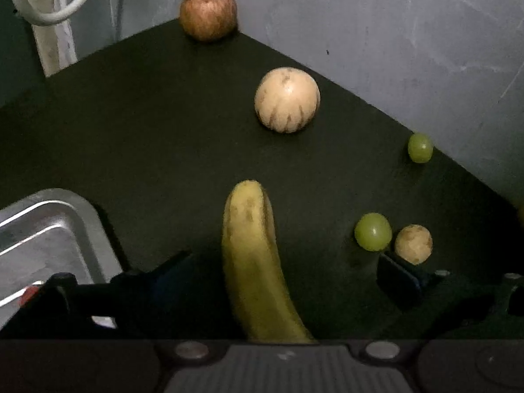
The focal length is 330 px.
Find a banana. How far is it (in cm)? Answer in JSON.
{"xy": [260, 301], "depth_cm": 14.7}
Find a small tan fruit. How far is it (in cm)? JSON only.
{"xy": [414, 241], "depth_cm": 19.7}
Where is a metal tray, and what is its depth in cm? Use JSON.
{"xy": [51, 232], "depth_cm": 16.7}
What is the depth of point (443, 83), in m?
0.263
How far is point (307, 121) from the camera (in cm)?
25.5
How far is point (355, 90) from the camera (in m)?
0.325
